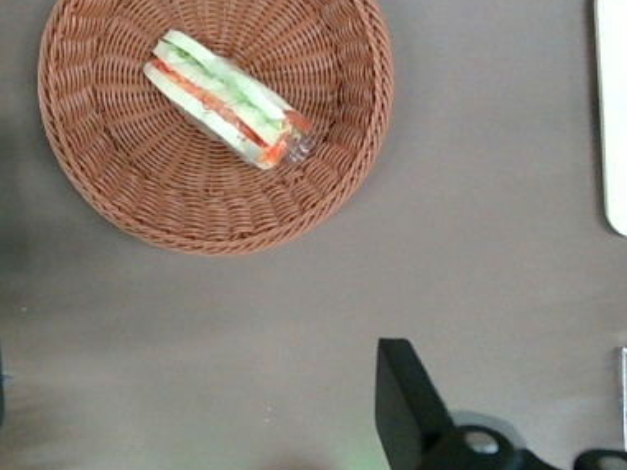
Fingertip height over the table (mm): 431
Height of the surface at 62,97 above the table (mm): 44
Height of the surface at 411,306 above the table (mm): 0
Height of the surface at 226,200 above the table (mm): 21
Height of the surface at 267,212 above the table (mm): 36
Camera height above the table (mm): 575
